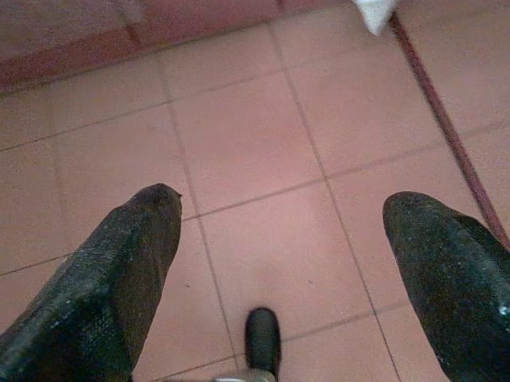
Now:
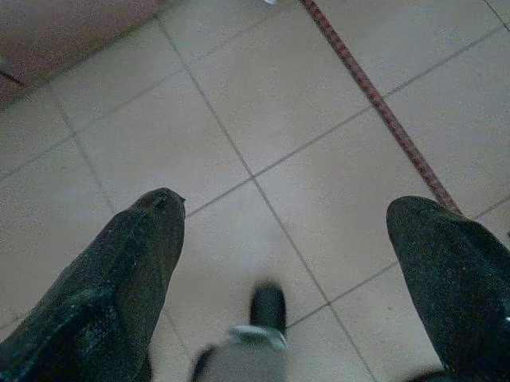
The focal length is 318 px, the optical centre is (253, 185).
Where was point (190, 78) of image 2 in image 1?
[286, 79]
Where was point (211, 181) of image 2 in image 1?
[286, 172]
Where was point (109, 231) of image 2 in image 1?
on the gripper
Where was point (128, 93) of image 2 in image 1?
[228, 78]
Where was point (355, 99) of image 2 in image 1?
[432, 134]
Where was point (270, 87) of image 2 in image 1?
[357, 104]
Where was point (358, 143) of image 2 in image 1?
[429, 172]
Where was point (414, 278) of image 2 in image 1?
on the gripper
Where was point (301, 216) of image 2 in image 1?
[363, 225]
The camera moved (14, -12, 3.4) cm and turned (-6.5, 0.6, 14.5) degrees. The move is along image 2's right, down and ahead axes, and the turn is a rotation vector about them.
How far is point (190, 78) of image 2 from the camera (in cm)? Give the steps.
Match in image 1: (286, 79)
Lens distortion: small
Without the rotation = (286, 79) rotated by (6.5, -0.6, -14.5) degrees = (251, 33)
Parallax in x = 251 - 190 = 61 px
Pixels from centre = 251 - 253 = -2 px
Depth = (focal length * move right - pixels from centre * move ahead) / parallax = (318 * 14 - (-2) * 3.4) / 61 = (4452 - (-6.8)) / 61 = 4458.8 / 61 = 73.1 cm
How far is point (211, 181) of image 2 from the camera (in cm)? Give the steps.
Match in image 1: (286, 172)
Lens distortion: small
Without the rotation = (286, 172) rotated by (6.5, -0.6, -14.5) degrees = (274, 128)
Parallax in x = 274 - 211 = 63 px
Pixels from centre = 274 - 253 = 21 px
Depth = (focal length * move right - pixels from centre * move ahead) / parallax = (318 * 14 - 21 * 3.4) / 63 = (4452 - 71.4) / 63 = 4380.6 / 63 = 69.5 cm
